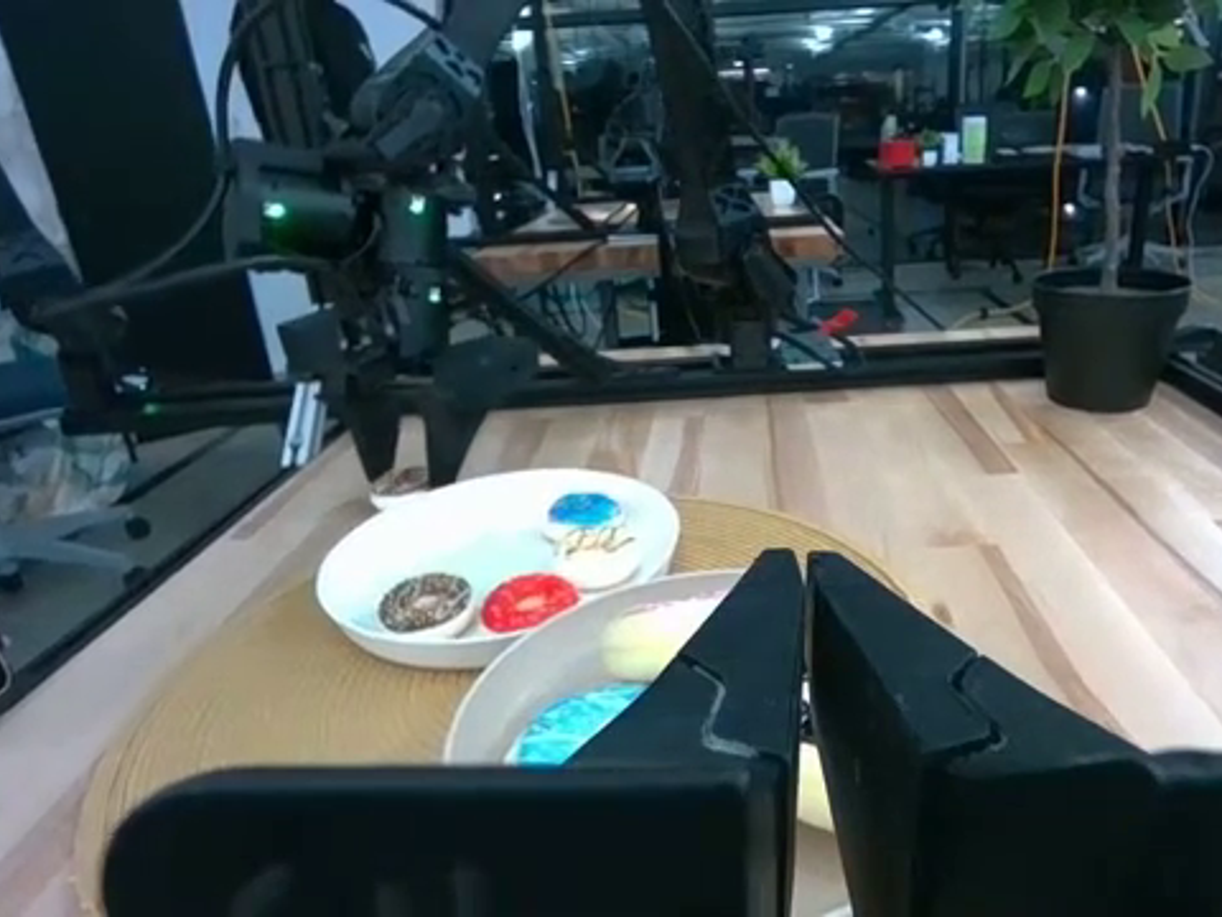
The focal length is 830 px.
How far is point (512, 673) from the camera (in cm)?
33.9
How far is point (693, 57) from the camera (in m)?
0.641
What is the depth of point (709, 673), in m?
0.071
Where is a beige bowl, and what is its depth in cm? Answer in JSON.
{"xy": [551, 666], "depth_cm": 35.2}
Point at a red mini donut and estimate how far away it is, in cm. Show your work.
Pixel: (533, 597)
Edge pixels: (482, 622), (564, 581)
Size in the image = sqrt((564 - 482)^2 + (622 - 581)^2) = 92 px
Actual size ≈ 4.3 cm
Distance = focal length * actual size / size in the image = 830 * 4.3 / 92 = 38.8 cm
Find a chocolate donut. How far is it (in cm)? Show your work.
Pixel: (426, 599)
Edge pixels: (381, 613), (470, 590)
Size in the image = sqrt((470 - 381)^2 + (613 - 590)^2) = 92 px
Actual size ≈ 4.3 cm
Distance = focal length * actual size / size in the image = 830 * 4.3 / 92 = 38.8 cm
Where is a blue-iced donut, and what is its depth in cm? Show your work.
Pixel: (584, 510)
Edge pixels: (546, 521), (617, 502)
Size in the image = sqrt((617 - 546)^2 + (521 - 502)^2) = 73 px
Actual size ≈ 4.4 cm
Distance = focal length * actual size / size in the image = 830 * 4.4 / 73 = 50.0 cm
